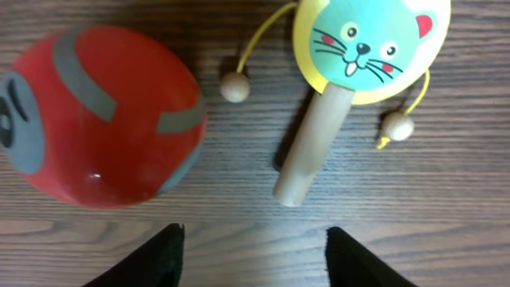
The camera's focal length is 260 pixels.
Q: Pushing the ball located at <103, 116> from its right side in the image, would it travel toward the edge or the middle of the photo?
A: The edge
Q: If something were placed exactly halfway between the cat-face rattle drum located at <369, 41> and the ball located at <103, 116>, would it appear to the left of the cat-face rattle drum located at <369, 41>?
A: Yes
